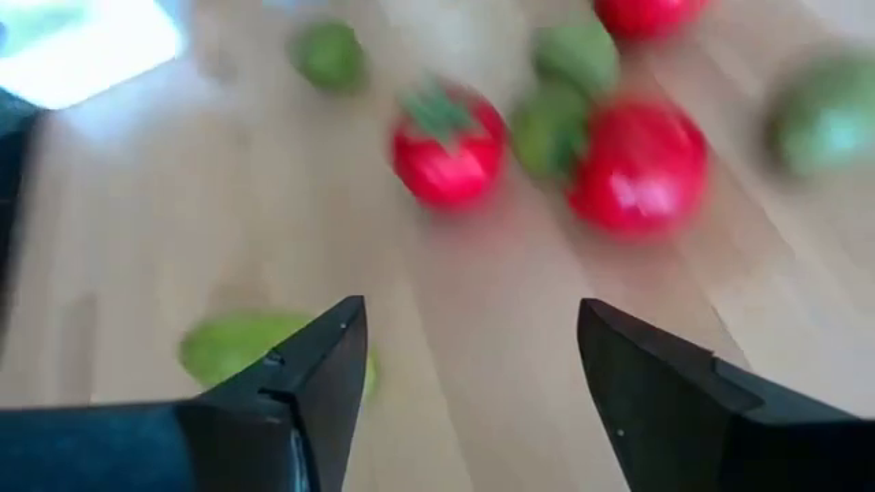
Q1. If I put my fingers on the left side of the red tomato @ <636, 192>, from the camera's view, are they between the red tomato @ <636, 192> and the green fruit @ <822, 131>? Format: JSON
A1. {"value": "no"}

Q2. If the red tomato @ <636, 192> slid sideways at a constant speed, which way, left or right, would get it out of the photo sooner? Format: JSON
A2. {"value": "right"}

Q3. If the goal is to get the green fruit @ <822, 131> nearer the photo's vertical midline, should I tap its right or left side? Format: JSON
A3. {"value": "right"}

